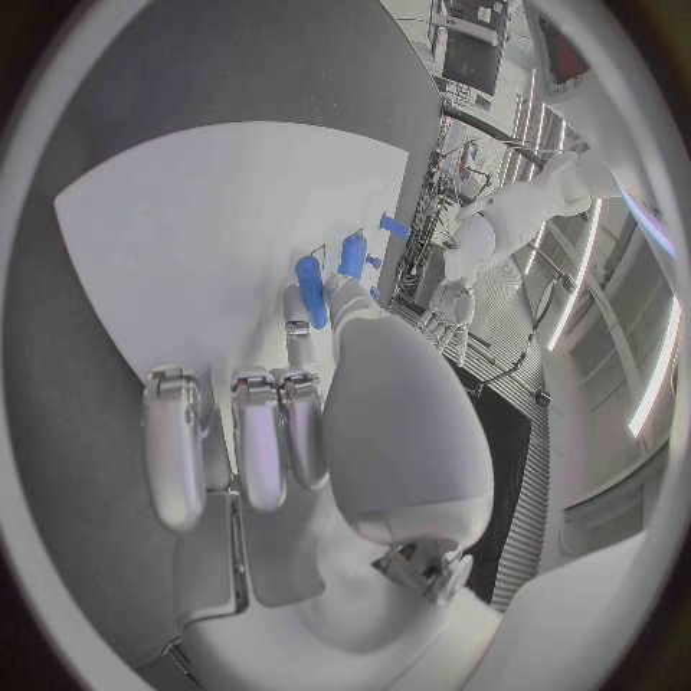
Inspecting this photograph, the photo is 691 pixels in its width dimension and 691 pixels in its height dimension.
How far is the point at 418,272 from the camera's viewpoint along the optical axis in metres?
0.88

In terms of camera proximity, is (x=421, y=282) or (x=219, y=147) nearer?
(x=219, y=147)

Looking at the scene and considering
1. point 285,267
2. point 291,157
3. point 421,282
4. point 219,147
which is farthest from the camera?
point 421,282

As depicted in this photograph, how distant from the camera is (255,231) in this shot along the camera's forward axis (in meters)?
0.10

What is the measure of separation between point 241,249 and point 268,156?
0.04 m

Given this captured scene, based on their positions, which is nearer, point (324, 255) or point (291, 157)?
point (291, 157)

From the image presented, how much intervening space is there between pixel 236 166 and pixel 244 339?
85 mm

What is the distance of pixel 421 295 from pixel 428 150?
1.702 ft

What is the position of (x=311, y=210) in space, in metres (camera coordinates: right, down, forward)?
(-0.020, -0.079, 0.130)

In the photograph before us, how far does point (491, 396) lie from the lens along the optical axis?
3.635 ft

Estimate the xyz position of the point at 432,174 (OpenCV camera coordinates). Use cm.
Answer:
(31.6, -46.3, 51.9)

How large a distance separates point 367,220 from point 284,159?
0.15 m

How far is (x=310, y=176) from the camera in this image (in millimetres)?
112

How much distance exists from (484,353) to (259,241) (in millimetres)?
1186

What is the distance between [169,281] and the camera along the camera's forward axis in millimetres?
64

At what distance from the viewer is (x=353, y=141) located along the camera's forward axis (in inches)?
5.22

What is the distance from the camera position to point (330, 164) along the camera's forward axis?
12.3 cm

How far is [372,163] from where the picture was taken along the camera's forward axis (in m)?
0.17

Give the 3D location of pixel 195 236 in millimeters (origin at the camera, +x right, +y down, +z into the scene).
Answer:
(-64, -38, 67)

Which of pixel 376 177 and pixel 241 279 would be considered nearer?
pixel 241 279

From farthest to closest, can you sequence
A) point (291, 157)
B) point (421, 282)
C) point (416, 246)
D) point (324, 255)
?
point (421, 282) → point (416, 246) → point (324, 255) → point (291, 157)

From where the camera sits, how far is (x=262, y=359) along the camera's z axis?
15.0 cm
